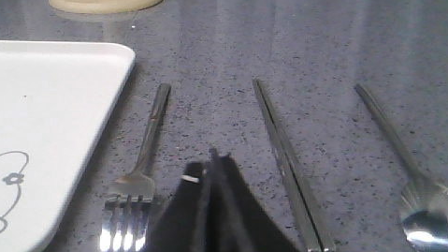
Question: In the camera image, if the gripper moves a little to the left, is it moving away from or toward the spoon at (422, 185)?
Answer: away from

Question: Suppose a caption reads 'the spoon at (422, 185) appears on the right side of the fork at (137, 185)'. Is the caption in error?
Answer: no

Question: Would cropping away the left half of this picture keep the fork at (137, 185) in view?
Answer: no

